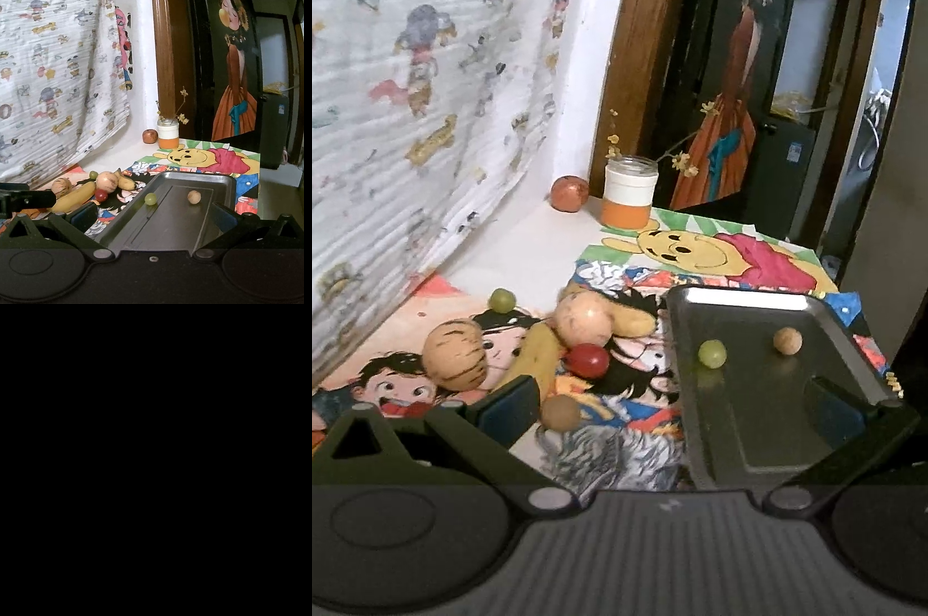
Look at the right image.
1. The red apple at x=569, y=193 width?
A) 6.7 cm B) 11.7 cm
A
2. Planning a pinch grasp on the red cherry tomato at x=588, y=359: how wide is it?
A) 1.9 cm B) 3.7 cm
B
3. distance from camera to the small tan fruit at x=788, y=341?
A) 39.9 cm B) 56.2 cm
A
